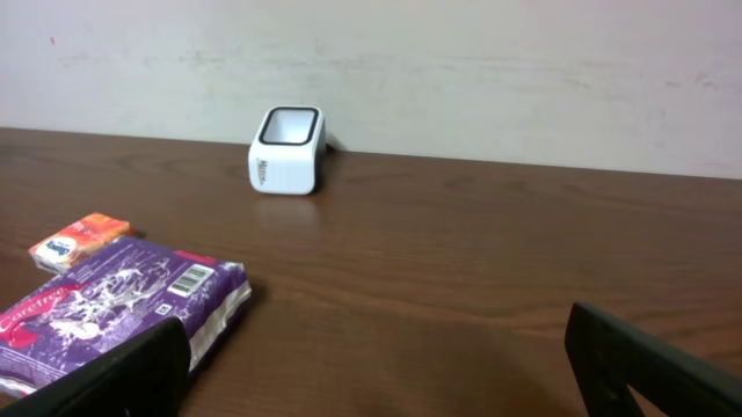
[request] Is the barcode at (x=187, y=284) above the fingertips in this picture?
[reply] Yes.
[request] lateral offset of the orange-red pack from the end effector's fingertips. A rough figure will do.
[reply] 28 cm to the left.
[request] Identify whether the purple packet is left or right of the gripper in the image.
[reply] Left.
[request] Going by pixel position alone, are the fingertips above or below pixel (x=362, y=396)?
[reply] Above.
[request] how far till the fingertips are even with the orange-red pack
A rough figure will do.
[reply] 25 cm.
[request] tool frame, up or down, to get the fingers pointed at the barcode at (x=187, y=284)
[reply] Down.
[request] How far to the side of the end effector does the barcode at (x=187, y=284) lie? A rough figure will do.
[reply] 13 cm to the left.
